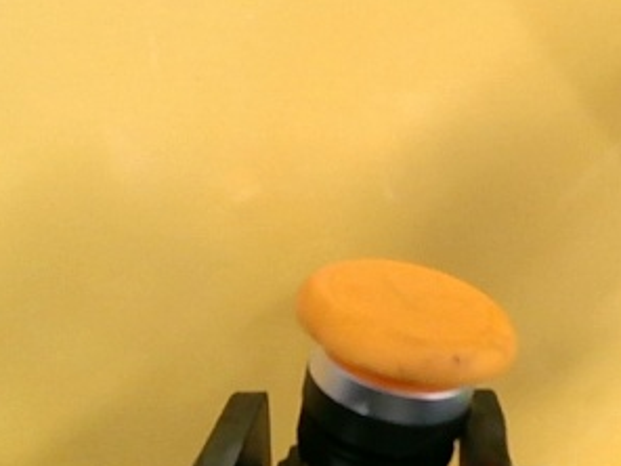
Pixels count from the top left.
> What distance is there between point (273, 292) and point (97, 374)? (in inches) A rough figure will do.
2 inches.
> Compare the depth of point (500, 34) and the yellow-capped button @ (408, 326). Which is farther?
Point (500, 34).
